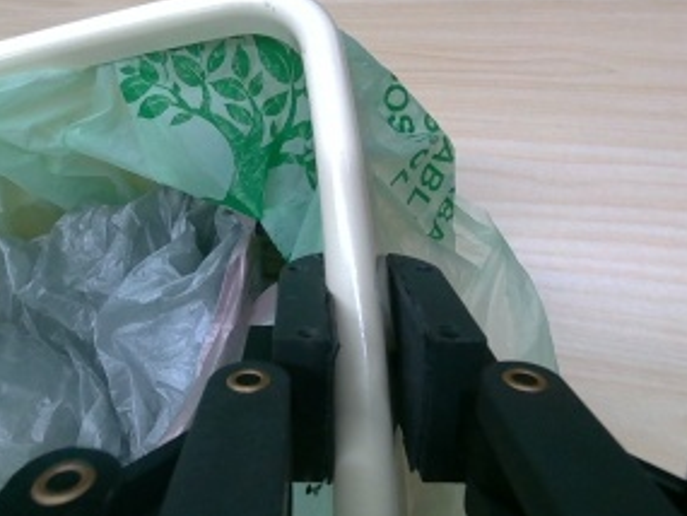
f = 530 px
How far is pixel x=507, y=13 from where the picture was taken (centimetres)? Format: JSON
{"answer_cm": 30.8}
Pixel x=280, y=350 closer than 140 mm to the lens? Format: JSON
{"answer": true}
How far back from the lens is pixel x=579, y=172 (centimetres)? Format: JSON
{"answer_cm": 25.6}
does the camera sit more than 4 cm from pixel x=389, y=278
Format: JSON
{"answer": true}
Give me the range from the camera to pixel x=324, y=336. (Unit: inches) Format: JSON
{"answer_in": 2.9}
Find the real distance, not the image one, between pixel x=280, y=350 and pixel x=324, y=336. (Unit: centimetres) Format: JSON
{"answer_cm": 0.7}
